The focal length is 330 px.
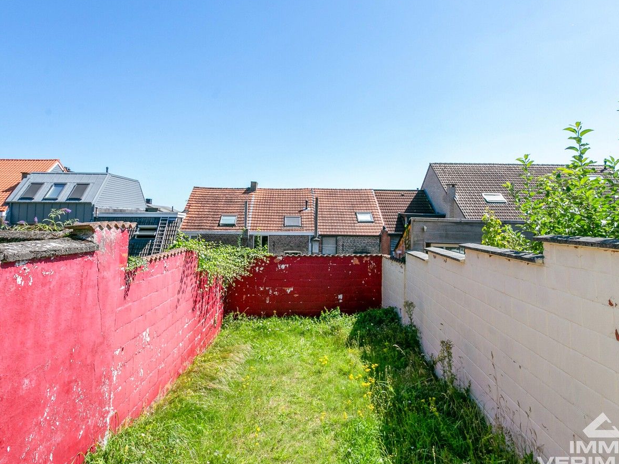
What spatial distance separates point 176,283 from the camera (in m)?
4.55

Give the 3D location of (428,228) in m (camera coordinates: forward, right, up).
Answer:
(8.90, 3.21, 0.11)

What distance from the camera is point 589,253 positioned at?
2062mm

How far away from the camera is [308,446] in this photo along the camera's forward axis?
10.5 feet

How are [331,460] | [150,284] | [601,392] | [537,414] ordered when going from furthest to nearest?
[150,284] > [331,460] > [537,414] > [601,392]

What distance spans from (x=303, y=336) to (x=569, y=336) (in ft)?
16.4

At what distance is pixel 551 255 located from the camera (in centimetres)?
242

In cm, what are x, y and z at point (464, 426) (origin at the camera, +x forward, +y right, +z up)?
(326, 153, -193)

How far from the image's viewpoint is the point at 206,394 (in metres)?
4.01

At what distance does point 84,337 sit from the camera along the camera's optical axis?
2526 millimetres

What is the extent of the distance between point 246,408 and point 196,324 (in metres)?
2.04

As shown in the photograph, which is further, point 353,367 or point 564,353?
point 353,367

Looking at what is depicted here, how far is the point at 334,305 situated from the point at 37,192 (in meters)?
19.1

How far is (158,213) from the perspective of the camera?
12241mm

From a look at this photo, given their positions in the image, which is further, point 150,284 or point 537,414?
point 150,284

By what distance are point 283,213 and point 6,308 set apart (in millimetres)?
17952

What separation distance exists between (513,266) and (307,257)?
584 cm

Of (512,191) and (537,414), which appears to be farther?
(512,191)

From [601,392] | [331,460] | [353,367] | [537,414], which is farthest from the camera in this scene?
[353,367]

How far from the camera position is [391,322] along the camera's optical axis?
7.02 metres

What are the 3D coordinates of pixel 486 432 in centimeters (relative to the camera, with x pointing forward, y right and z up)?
(309, 165, -188)

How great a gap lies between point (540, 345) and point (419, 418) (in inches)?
60.4

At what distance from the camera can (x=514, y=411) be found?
9.34 ft
